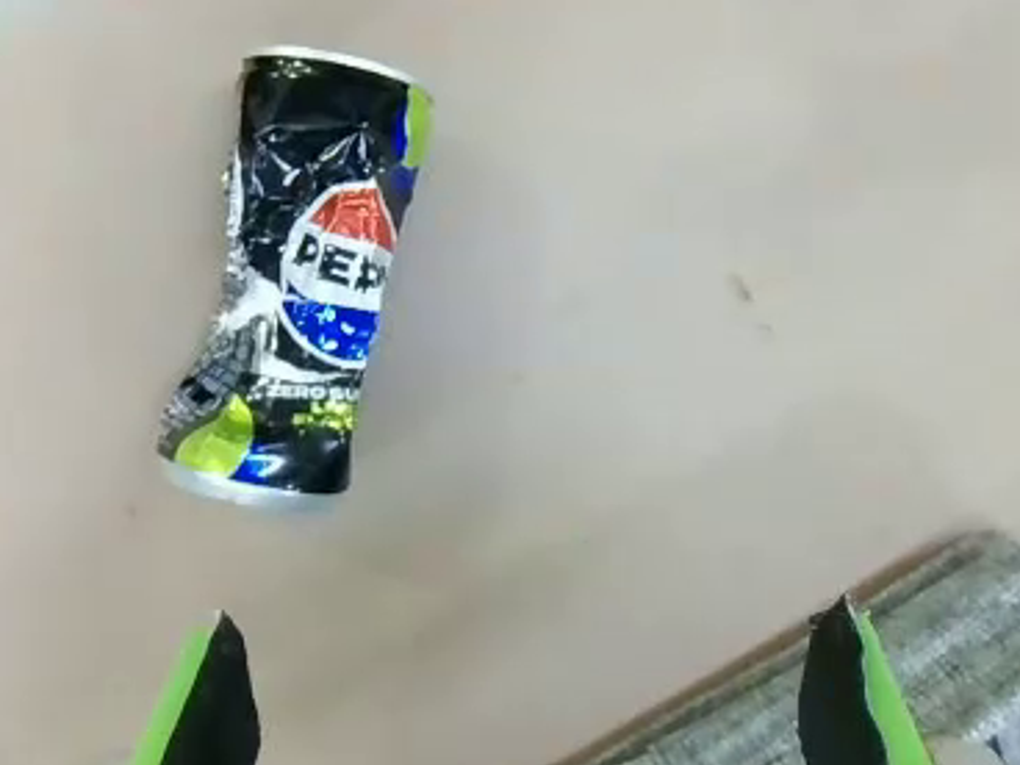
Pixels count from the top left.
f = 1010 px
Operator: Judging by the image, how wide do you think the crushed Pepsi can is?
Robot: 4.1 cm
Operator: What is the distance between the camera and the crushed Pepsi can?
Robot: 24.5 cm
